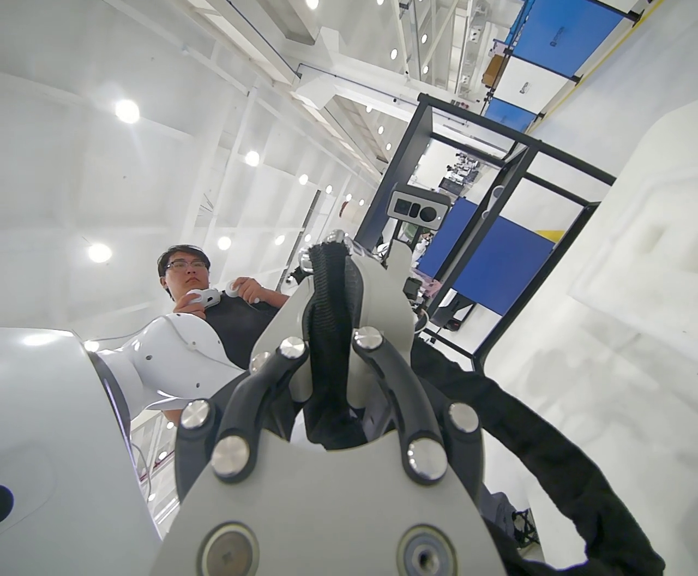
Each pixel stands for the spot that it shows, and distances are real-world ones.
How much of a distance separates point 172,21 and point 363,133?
387.5cm

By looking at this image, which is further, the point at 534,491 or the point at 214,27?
the point at 214,27

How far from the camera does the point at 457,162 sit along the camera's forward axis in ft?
17.43

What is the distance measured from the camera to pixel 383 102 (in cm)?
393.0

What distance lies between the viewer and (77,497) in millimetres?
166

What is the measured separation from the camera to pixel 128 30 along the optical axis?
231.5 centimetres

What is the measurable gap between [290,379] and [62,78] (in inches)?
143.85

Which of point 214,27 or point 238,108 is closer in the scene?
point 214,27

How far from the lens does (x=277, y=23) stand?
135.73 inches

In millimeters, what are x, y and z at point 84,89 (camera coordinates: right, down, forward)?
(-2396, -1749, 2299)

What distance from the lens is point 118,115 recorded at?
2.62 metres

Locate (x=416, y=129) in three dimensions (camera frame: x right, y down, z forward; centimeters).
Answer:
(23.9, -44.1, 78.6)

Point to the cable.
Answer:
(551, 435)

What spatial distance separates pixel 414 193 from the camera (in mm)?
282

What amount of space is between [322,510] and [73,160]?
3.77 metres

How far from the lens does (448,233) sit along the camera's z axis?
2058 millimetres

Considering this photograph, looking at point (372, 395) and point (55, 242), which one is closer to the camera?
point (372, 395)

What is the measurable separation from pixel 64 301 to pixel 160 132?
2248mm
